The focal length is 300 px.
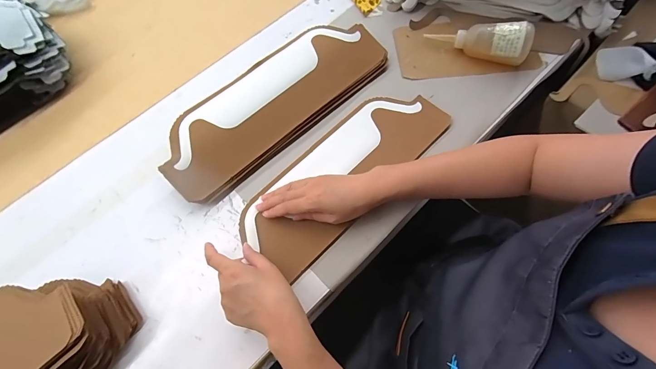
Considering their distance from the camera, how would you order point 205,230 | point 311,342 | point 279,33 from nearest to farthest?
point 311,342
point 205,230
point 279,33

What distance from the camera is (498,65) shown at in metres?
0.542

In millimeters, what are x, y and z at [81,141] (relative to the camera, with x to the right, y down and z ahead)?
(-416, -72, 512)

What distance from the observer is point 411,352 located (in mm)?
439

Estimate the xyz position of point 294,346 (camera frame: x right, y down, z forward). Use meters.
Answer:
(-0.036, 0.173, 0.325)

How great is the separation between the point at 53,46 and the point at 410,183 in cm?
65.0

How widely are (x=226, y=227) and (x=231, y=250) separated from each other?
37mm

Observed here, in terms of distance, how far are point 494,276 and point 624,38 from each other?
0.635 meters

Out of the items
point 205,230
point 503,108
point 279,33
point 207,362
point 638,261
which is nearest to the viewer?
point 638,261

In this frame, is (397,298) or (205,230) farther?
(397,298)

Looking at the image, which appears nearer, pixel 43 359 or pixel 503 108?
pixel 43 359

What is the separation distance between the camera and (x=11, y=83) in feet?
1.655

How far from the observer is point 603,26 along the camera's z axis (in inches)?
22.59

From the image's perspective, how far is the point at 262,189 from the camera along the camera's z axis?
1.556ft

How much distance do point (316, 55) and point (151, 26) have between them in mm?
358

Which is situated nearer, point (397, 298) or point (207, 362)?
point (207, 362)

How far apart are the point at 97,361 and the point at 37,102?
47.2 centimetres

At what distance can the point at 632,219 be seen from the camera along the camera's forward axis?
0.226 meters

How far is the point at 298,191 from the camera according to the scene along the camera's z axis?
43.2 centimetres

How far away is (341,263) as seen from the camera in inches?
17.09

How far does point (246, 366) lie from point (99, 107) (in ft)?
1.647

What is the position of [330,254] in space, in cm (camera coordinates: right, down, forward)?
(0.4, 10.1, 44.0)

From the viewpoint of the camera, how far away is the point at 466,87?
535 millimetres
